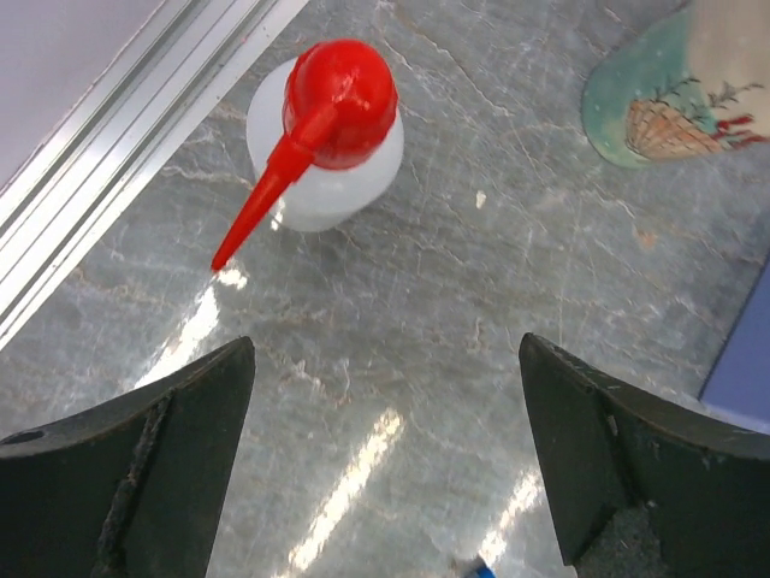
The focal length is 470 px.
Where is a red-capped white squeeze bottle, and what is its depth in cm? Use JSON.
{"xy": [325, 129], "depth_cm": 12.6}
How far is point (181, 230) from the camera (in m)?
0.252
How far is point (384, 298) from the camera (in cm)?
28.1
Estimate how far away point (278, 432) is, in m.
0.269
